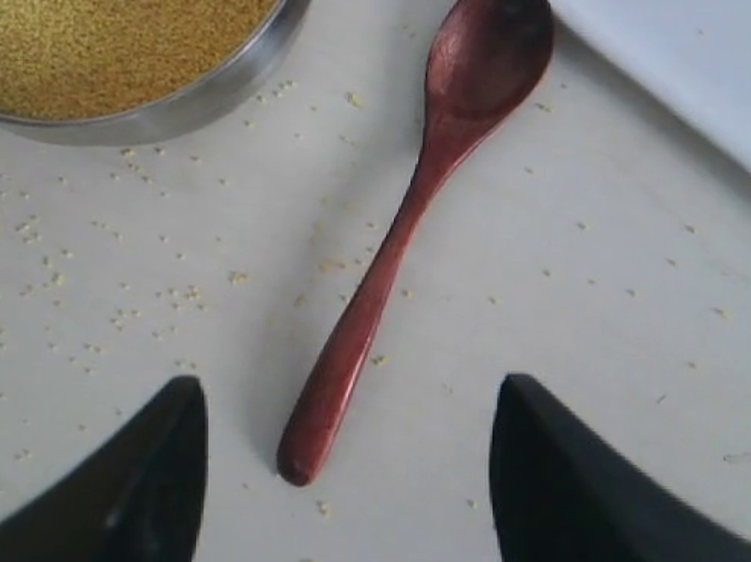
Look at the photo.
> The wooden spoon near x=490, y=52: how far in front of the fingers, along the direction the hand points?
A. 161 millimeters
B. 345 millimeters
A
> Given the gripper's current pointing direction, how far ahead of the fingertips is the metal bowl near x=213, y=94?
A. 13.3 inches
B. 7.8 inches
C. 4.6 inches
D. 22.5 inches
C
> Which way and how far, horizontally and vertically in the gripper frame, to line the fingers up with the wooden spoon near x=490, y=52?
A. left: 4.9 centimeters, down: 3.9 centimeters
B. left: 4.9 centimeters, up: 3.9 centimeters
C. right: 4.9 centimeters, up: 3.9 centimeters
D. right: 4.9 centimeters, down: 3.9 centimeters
C
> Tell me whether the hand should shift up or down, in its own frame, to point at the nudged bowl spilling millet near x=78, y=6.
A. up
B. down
A
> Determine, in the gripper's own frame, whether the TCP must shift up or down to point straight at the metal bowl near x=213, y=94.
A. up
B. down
A
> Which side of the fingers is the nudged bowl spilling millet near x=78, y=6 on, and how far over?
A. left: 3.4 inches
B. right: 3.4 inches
A
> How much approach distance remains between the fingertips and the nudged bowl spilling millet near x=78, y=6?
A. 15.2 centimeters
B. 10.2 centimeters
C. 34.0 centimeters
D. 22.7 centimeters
A
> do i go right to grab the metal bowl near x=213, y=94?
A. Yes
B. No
B
